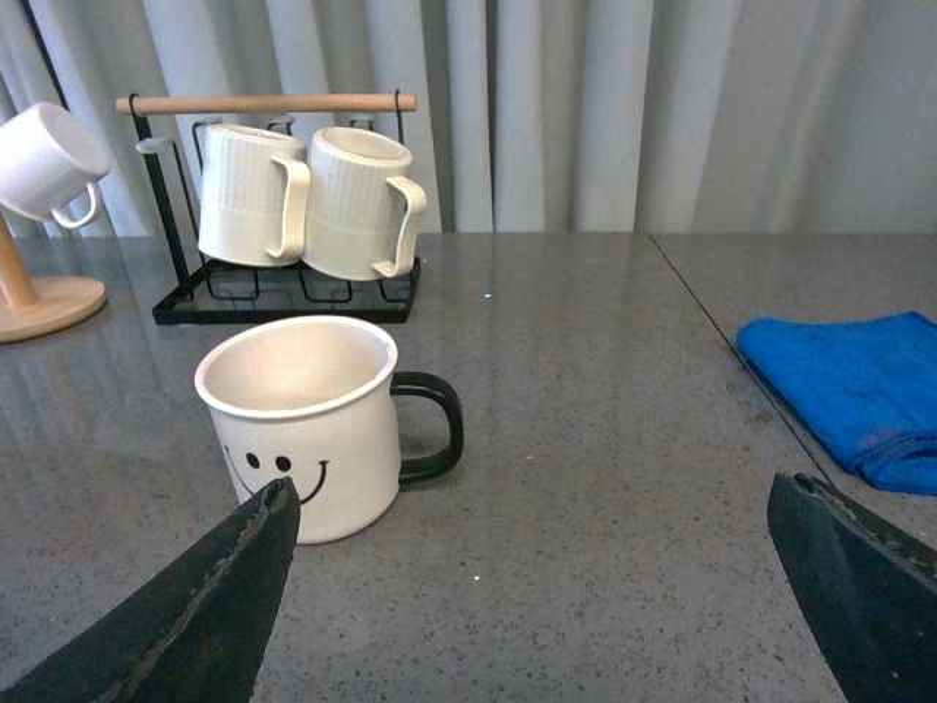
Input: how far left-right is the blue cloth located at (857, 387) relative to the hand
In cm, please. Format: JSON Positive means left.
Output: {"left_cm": -24.3}
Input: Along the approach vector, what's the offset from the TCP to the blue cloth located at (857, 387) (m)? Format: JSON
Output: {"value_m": 0.240}
